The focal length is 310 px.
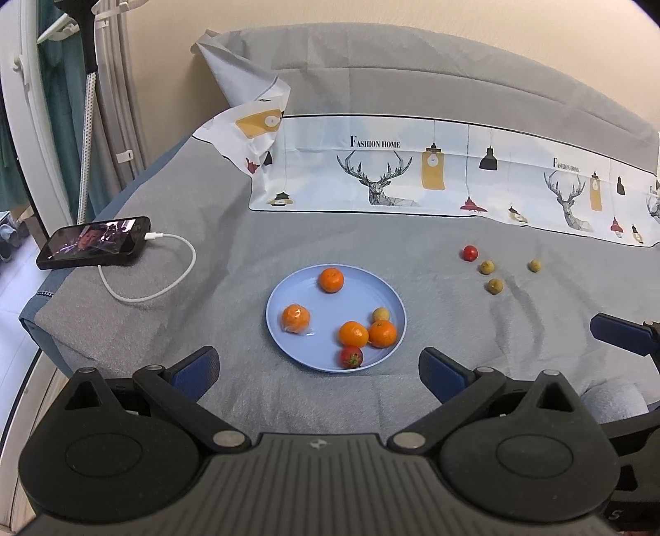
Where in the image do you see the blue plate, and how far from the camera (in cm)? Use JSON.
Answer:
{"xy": [288, 296], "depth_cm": 46.2}

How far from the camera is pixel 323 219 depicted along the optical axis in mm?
643

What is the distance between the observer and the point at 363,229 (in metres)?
0.619

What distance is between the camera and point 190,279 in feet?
1.204

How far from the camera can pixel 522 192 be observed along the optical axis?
2.361 feet

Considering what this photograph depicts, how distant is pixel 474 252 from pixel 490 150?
35.4 centimetres

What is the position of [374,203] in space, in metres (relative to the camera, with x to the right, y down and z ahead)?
(0.122, -0.168, 0.696)

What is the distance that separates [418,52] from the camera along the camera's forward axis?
1.907ft

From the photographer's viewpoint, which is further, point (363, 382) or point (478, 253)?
point (478, 253)

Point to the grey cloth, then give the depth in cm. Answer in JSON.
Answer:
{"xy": [230, 248], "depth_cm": 52.3}

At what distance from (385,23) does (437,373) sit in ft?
2.961

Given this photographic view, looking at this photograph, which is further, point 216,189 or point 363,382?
point 216,189

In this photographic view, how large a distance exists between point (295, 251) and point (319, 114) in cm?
36.8

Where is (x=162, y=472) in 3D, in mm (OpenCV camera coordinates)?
(-31, 38, 45)

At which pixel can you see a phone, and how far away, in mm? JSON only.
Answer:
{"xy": [95, 242], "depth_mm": 289}

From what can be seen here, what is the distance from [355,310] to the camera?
0.455m

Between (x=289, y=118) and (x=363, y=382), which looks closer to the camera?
(x=363, y=382)

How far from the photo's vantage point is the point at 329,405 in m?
0.345

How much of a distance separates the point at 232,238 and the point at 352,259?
0.723 ft

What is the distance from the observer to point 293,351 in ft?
1.294
